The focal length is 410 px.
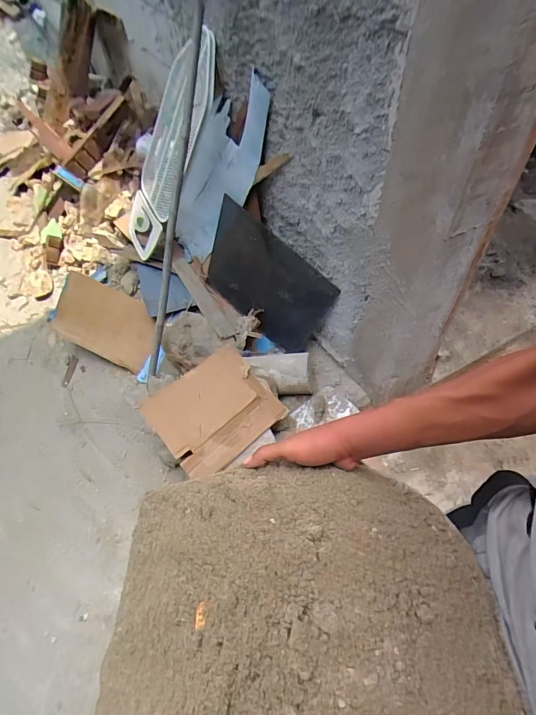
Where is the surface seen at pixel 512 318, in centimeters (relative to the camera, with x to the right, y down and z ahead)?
(91.6, -14.6, 153.4)

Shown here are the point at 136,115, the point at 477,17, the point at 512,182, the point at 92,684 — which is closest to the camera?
the point at 477,17

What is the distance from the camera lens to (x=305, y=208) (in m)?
1.191

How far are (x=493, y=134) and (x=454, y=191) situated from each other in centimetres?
10.9

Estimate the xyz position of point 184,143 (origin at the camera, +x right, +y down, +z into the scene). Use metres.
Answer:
(-0.231, -0.591, 1.131)

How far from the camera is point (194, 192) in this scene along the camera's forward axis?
57.13 inches

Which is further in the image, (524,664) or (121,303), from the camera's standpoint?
(121,303)

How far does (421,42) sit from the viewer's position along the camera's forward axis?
0.648 metres

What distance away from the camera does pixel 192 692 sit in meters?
0.345

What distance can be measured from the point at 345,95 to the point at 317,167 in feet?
0.692

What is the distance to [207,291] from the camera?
1.597 metres

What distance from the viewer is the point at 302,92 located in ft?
3.112

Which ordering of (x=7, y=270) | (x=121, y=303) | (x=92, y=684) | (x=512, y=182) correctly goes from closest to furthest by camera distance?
1. (x=512, y=182)
2. (x=92, y=684)
3. (x=121, y=303)
4. (x=7, y=270)

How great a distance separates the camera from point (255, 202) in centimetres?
143.5

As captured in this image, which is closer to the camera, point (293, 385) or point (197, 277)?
point (293, 385)

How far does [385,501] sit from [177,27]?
1.501 m

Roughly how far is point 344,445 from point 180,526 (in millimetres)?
203

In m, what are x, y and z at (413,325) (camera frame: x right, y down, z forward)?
(0.365, -0.080, 1.026)

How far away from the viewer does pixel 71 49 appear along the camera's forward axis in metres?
1.845

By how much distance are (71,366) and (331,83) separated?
1.367m

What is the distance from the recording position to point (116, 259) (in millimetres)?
1669

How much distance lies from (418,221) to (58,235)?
167.9cm

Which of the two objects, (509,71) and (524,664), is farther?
(509,71)
